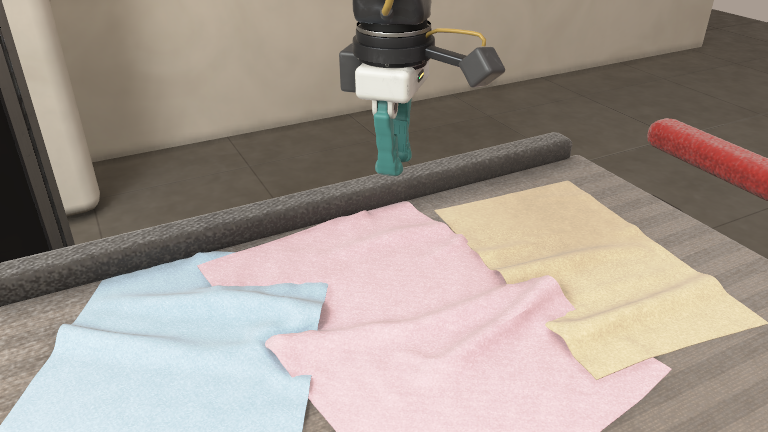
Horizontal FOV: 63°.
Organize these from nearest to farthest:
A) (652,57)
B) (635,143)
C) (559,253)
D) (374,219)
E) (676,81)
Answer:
(559,253)
(374,219)
(635,143)
(676,81)
(652,57)

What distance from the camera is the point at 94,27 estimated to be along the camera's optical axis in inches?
78.29

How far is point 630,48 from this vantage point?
10.333ft

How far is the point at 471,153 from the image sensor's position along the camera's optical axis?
1006mm

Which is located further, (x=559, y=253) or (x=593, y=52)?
(x=593, y=52)

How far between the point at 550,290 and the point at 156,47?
1794 mm

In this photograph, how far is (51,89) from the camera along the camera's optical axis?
5.437ft

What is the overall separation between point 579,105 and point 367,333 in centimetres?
222.0

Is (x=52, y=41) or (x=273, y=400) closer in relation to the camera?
(x=273, y=400)

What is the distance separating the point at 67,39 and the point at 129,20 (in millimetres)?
196

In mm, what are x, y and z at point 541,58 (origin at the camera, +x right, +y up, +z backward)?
(728, 728, -2909)

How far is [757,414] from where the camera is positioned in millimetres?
597

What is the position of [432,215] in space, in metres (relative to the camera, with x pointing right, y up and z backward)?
(0.070, 0.001, -0.909)

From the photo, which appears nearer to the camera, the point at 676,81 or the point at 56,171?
the point at 56,171

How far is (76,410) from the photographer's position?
59.8 centimetres

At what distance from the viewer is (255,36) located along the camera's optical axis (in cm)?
224.1

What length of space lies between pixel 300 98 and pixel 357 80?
1.965m

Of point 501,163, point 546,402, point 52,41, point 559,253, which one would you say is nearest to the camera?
point 546,402

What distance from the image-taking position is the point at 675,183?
2.056m

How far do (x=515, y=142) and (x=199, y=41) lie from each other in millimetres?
1481

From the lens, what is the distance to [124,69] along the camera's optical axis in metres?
2.088

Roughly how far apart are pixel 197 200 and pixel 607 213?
4.520 ft

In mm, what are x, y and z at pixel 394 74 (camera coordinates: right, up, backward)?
(9, 115, -510)
